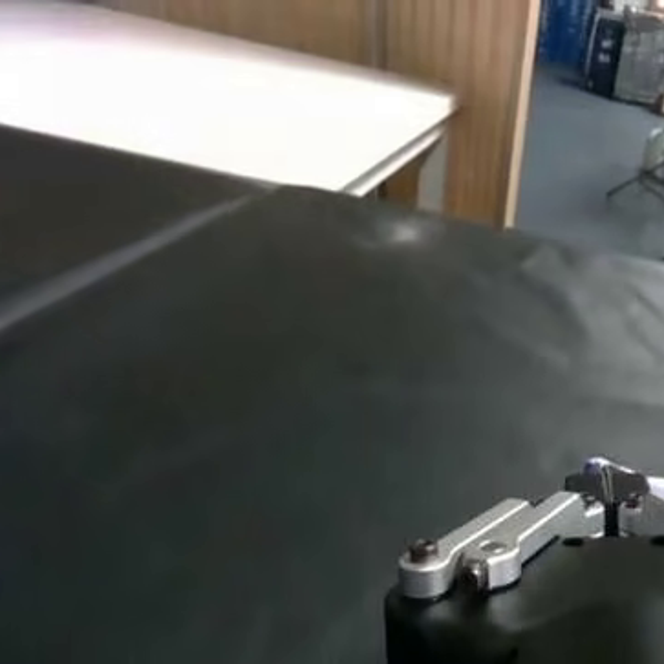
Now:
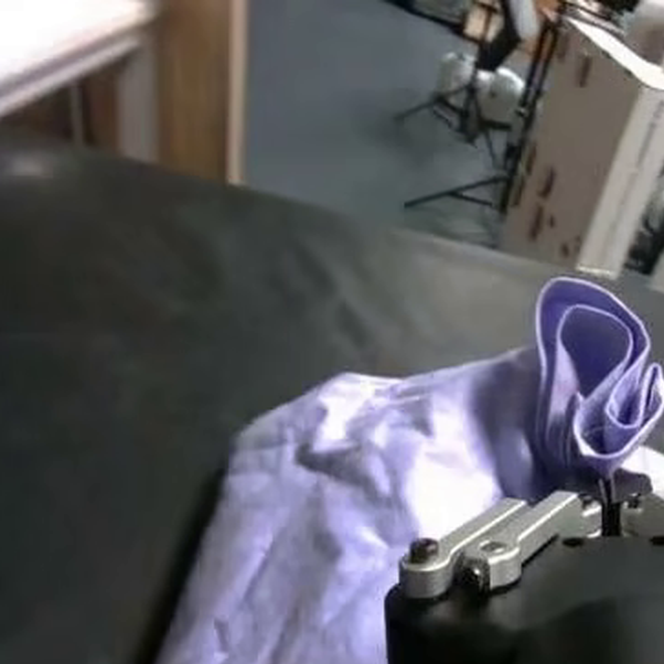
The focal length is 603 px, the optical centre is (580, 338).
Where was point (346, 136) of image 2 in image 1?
[567, 213]
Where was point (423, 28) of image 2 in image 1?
[621, 112]
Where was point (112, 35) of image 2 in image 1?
[431, 127]
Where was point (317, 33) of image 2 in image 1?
[536, 127]
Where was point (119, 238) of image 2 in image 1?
[489, 293]
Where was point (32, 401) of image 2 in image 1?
[461, 462]
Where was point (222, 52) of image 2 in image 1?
[506, 133]
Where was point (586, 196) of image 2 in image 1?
out of view
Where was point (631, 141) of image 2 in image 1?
out of view
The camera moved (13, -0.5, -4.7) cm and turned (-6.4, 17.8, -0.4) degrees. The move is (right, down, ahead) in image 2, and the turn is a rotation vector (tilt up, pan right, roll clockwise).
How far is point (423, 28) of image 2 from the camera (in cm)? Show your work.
In image 1: (621, 112)
Lens distortion: small
With the camera's turn undone = (621, 112) rotated by (6.4, -17.8, 0.4) degrees = (430, 23)
Parallax in x = 430 − 423 = 7 px, too small to triangulate
Depth by eye ≈ 506.8 cm
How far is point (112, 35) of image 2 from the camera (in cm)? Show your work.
In image 1: (431, 127)
Lens distortion: small
With the camera's turn undone = (431, 127) rotated by (6.4, -17.8, 0.4) degrees = (195, 8)
Parallax in x = 195 − 112 = 83 px
Pixels from centre = 195 − 580 = -385 px
Depth = (focal length × move right − pixels from centre × move ahead) ÷ parallax = (603 × 13 − (-385) × (-4.7)) ÷ 83 = (7839 − 1809.5) ÷ 83 = 6029.5 ÷ 83 = 72.6 cm
